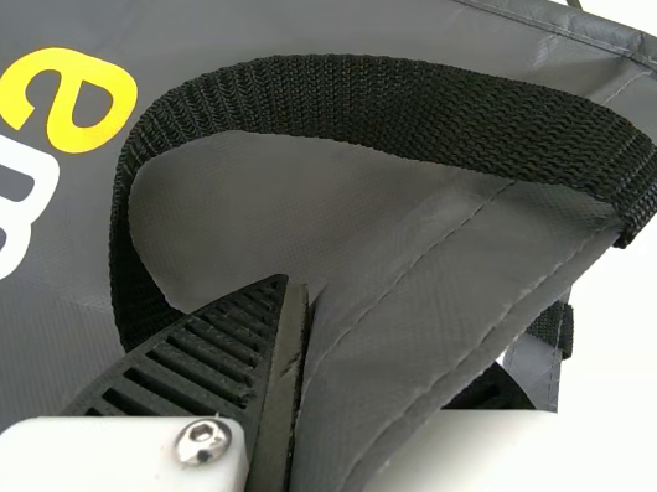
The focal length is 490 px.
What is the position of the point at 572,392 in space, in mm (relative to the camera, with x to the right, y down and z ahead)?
(200, 120, 387)

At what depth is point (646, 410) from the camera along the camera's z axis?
40.2 cm

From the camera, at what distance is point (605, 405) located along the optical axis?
1.289 ft

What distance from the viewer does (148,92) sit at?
1.014 ft

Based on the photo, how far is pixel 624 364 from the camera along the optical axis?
1.333ft

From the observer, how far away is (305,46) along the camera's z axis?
331mm

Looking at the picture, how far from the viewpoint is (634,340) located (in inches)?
16.32

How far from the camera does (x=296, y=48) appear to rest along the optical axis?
331 millimetres

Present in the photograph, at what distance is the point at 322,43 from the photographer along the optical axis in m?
0.33

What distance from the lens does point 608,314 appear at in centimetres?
41.3

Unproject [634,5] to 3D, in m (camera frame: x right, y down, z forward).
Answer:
(0.337, -0.265, 0.514)
